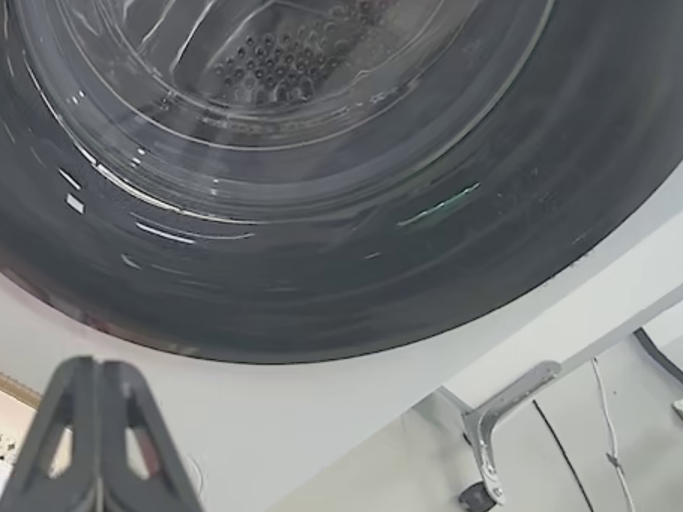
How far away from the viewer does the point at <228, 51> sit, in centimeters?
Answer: 45 centimeters
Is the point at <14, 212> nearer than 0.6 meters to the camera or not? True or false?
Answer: true
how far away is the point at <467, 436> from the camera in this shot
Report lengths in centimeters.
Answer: 131 centimeters
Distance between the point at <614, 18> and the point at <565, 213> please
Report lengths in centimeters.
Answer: 10 centimeters
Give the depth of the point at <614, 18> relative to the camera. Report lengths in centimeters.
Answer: 42 centimeters
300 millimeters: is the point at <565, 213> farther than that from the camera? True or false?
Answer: true
